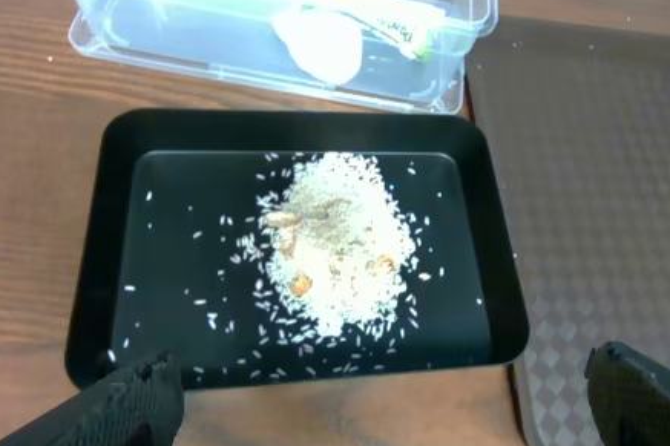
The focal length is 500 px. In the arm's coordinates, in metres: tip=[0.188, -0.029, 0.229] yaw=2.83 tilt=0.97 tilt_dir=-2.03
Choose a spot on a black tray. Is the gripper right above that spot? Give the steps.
Black tray: at (181, 161)
Spot straight below the gripper: (298, 435)
Offset right in the picture ≈ -0.101 m
Offset up in the picture ≈ 0.182 m
Picture right, in the arm's axes = (cos(yaw), sin(yaw)) = (cos(2.83), sin(2.83)) = (-0.952, 0.307)
Picture up, in the arm's axes = (-sin(yaw), cos(yaw)) = (-0.307, -0.952)
Move = offset right × picture right + offset up × picture up = -0.101 × (-0.952, 0.307) + 0.182 × (-0.307, -0.952) = (0.040, -0.204) m
New position = tip + move = (0.188, -0.029) + (0.040, -0.204) = (0.228, -0.233) m
Distance to move = √(0.040² + (-0.204)²) = 0.208 m
Lined up (within 0.02 m)? 0.208 ≥ 0.02, so no
